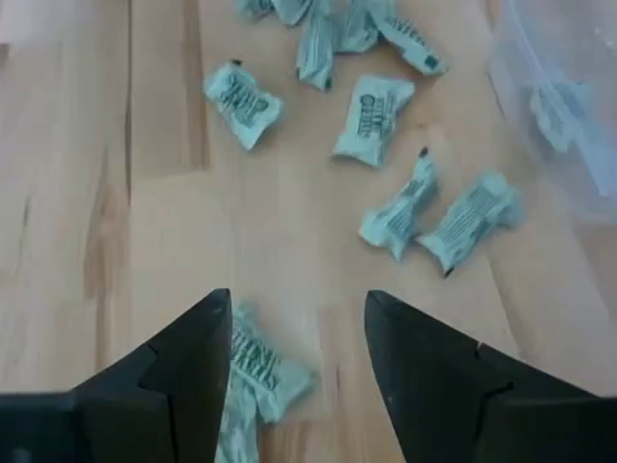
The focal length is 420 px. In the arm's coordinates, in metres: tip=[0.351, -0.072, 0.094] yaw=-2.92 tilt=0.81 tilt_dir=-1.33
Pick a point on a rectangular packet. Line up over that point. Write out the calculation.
Rectangular packet: pixel (382, 94)
Where the gripper would land: (288, 362)
Offset right in the picture ~ 0.055 m
Offset up in the picture ~ 0.141 m
Picture right, in the arm's axes = (cos(yaw), sin(yaw)) = (cos(-2.92), sin(-2.92)) = (-0.976, -0.220)
Picture up, in the arm's axes = (-sin(yaw), cos(yaw)) = (0.220, -0.976)
Move = offset right * picture right + offset up * picture up = 0.055 * (-0.976, -0.220) + 0.141 * (0.220, -0.976) = (-0.023, -0.150) m
Goal = tip + move = (0.351, -0.072) + (-0.023, -0.150) = (0.328, -0.222) m
Length of the move = sqrt((-0.023)**2 + (-0.150)**2) = 0.152 m
Already lined up (within 0.02 m)? 0.152 >= 0.02, so no
